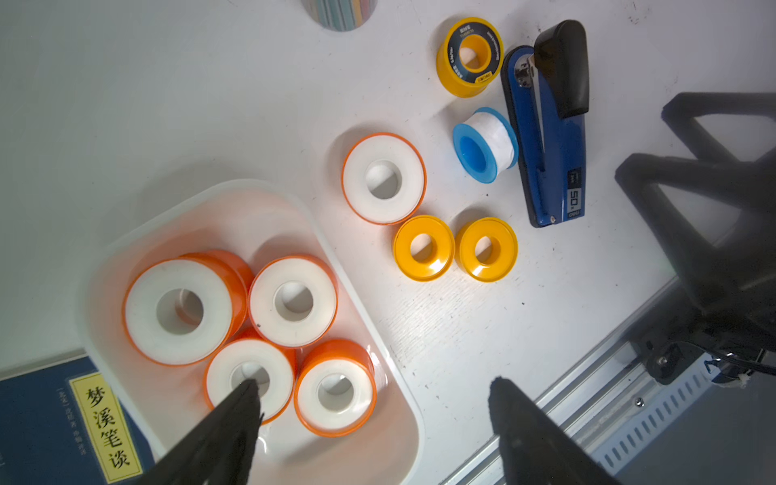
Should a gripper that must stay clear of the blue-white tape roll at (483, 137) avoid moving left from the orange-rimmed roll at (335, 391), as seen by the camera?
No

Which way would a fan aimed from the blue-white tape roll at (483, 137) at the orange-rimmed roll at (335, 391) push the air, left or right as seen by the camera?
Left

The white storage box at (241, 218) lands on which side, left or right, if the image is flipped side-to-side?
Right

